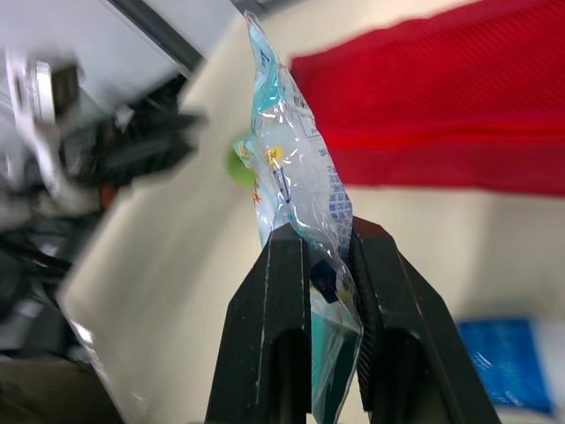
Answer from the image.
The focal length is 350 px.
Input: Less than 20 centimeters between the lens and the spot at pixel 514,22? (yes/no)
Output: No
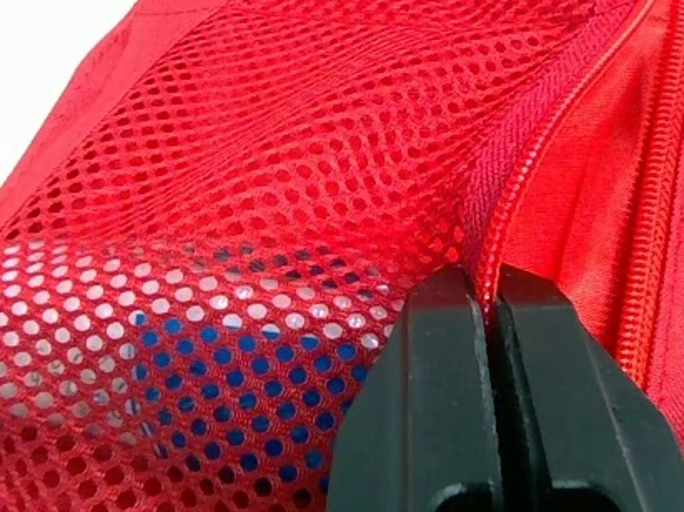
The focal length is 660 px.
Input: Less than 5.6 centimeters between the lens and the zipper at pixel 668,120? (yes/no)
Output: No
